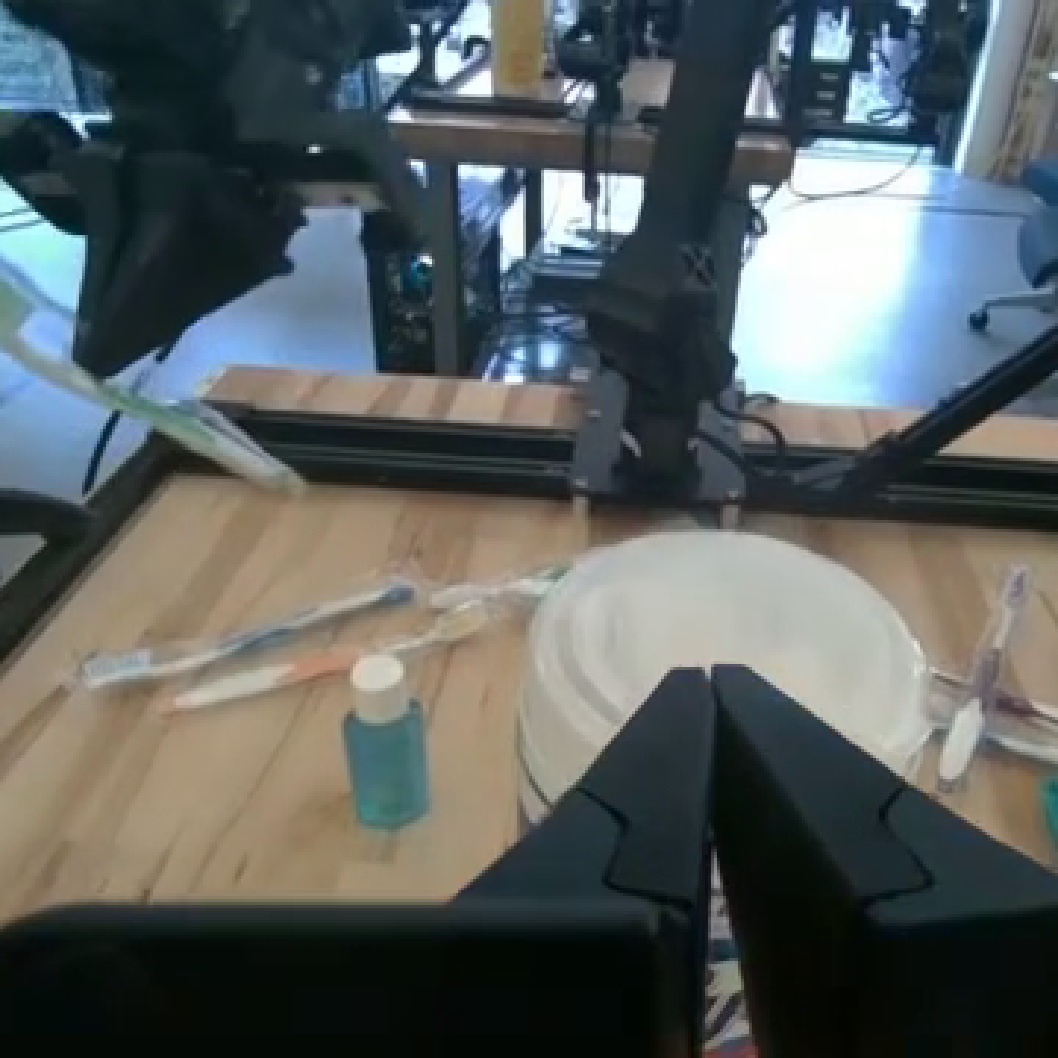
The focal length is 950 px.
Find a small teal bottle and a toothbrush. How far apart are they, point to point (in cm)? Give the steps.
Small teal bottle: pixel (383, 733), depth ≈ 40.9 cm
Toothbrush: pixel (456, 627), depth ≈ 56.5 cm
Difference across the image ≈ 3.1 cm
Depth difference = 56.5 − 40.9 = 15.6 cm
Straight-line distance = √(difference across the image² + depth difference²) = √(3.1² + 15.6²) = 15.9 cm
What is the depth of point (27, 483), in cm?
219.4
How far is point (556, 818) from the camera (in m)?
0.068
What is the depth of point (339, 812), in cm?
45.4
